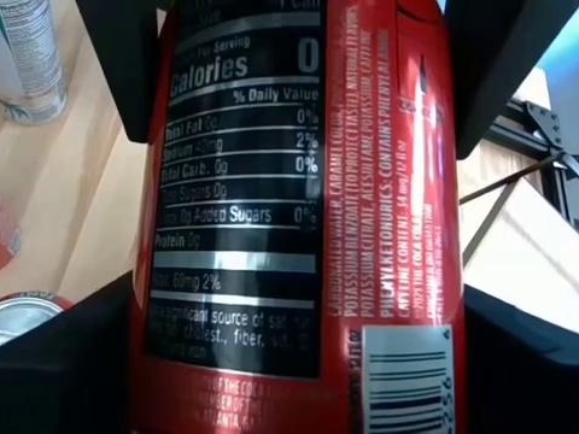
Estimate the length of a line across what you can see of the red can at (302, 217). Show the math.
True size ~ 5.9 cm
Edges: (142, 217), (456, 217)
Size in the image = 456 - 142 = 314 px
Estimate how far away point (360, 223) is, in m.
0.061
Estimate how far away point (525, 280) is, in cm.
26.4
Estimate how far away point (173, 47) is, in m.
0.077
